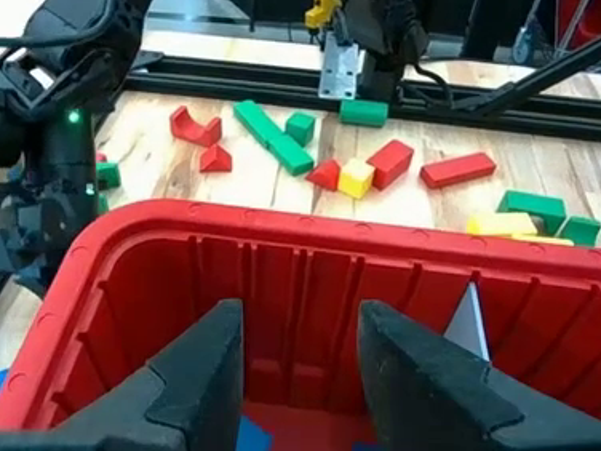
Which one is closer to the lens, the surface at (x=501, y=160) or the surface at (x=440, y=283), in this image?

The surface at (x=440, y=283)

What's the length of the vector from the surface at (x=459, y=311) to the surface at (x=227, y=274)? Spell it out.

Fourteen centimetres

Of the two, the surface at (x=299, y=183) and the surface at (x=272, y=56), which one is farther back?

The surface at (x=272, y=56)

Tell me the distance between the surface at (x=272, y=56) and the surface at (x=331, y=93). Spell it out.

Fifteen centimetres

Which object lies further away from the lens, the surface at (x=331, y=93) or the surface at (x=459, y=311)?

The surface at (x=331, y=93)

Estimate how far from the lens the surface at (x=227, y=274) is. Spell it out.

Thirty-two centimetres

